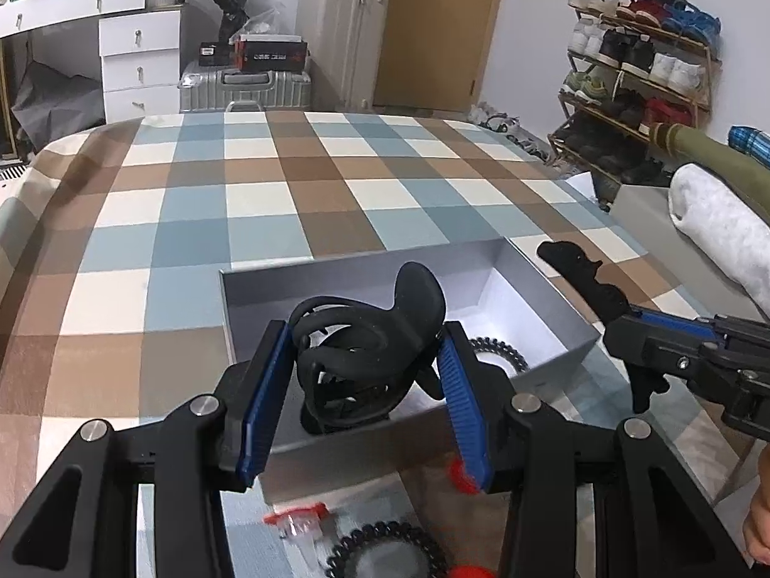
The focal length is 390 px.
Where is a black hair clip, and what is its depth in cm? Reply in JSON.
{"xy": [364, 360], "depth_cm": 9.8}
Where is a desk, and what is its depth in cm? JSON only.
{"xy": [238, 197], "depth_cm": 36.2}
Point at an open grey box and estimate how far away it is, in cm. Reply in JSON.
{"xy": [571, 329], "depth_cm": 19.6}
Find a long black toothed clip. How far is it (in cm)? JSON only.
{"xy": [584, 275], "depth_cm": 14.9}
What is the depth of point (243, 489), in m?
0.065
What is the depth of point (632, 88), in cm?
124.9
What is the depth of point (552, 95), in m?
1.797
